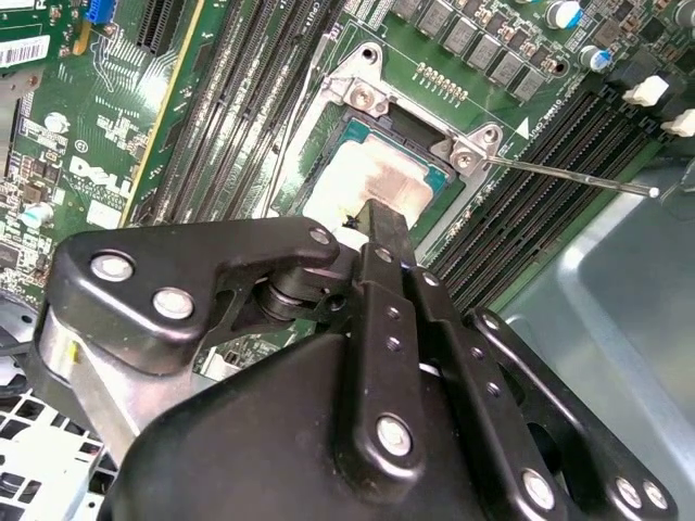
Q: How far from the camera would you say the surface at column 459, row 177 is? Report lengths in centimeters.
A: 17.6 cm
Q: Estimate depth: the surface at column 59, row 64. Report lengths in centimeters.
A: 15.6 cm
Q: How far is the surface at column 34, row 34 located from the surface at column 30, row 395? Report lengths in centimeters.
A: 21.6 cm
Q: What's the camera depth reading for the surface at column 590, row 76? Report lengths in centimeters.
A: 15.5 cm
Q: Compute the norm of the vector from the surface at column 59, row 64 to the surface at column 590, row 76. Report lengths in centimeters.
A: 19.4 cm
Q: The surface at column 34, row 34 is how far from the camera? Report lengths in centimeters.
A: 11.9 cm
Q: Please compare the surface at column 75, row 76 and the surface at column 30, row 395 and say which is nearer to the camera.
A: The surface at column 75, row 76
